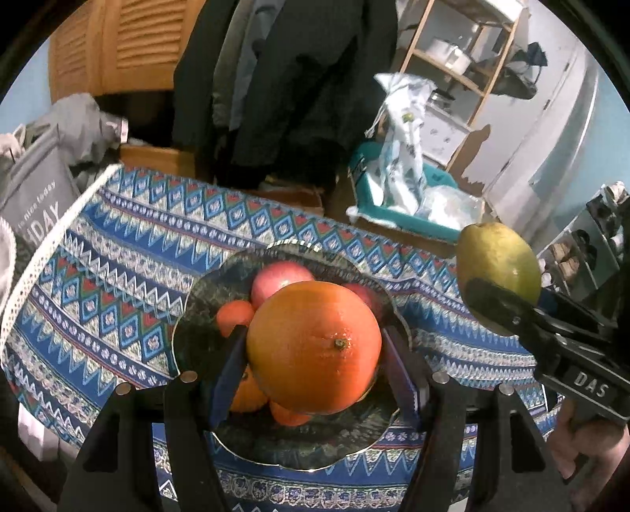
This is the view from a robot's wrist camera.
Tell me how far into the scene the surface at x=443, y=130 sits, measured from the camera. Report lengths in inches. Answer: 23.0 inches
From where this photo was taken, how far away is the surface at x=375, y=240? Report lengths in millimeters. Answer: 369 millimeters
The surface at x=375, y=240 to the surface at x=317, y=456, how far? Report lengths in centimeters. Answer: 30.9 centimeters
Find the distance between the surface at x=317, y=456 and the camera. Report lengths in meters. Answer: 0.195 meters
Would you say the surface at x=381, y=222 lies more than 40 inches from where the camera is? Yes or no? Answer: no
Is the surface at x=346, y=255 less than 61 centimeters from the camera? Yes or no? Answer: yes
